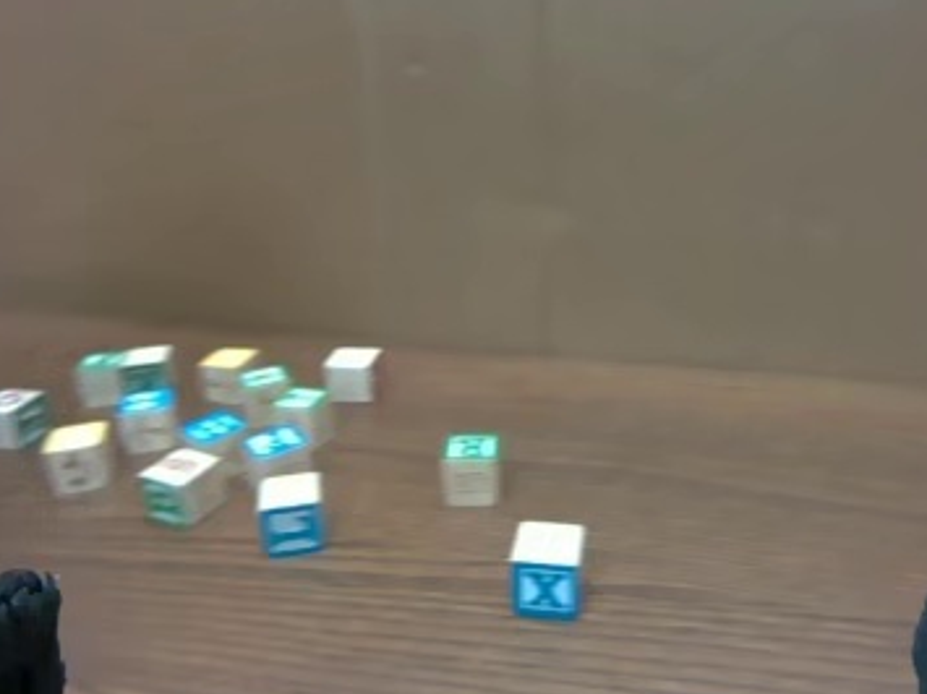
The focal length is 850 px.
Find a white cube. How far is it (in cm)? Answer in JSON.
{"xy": [11, 416], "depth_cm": 54.5}
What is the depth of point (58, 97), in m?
0.740
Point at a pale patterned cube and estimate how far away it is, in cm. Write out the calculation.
Position in the image: (77, 444)
Edges: (73, 427), (83, 492)
Span in pixels = sqrt((83 - 73)^2 + (492 - 427)^2) = 66 px
Actual span ≈ 3.9 cm
Depth = focal length * actual span / span in pixels = 850 * 3.9 / 66 = 50.2 cm
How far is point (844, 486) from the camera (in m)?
0.480
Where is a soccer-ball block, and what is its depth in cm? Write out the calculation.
Position in the image: (547, 562)
Edges: (544, 616), (548, 522)
Span in pixels = sqrt((548 - 544)^2 + (616 - 522)^2) = 94 px
Actual span ≈ 4.2 cm
Depth = focal length * actual span / span in pixels = 850 * 4.2 / 94 = 38.0 cm
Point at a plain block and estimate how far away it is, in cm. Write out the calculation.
Position in the image: (291, 494)
Edges: (286, 477), (295, 555)
Span in pixels = sqrt((295 - 286)^2 + (555 - 477)^2) = 79 px
Actual span ≈ 4.0 cm
Depth = focal length * actual span / span in pixels = 850 * 4.0 / 79 = 43.0 cm
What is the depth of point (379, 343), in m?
0.703
